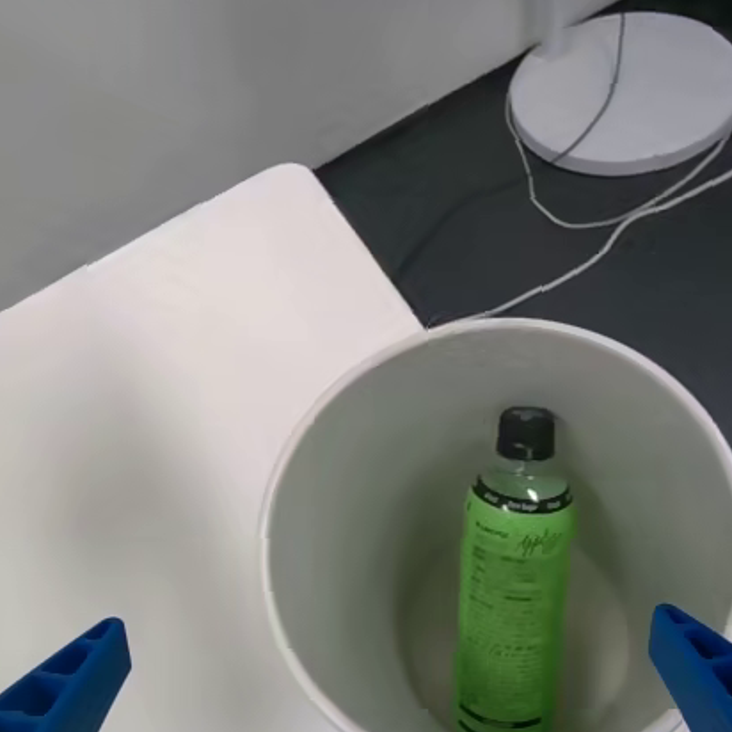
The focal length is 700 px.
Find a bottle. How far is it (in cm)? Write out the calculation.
Position in the image: (514, 580)
Endpoints: (461, 575), (565, 584)
Size in pixels = sqrt((565 - 461)^2 + (584 - 575)^2) = 104 px
Actual size: about 5.7 cm
Depth = focal length * actual size / size in pixels = 700 * 5.7 / 104 = 38.4 cm
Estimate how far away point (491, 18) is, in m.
1.790
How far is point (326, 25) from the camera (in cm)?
157.9
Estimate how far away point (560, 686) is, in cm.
46.9
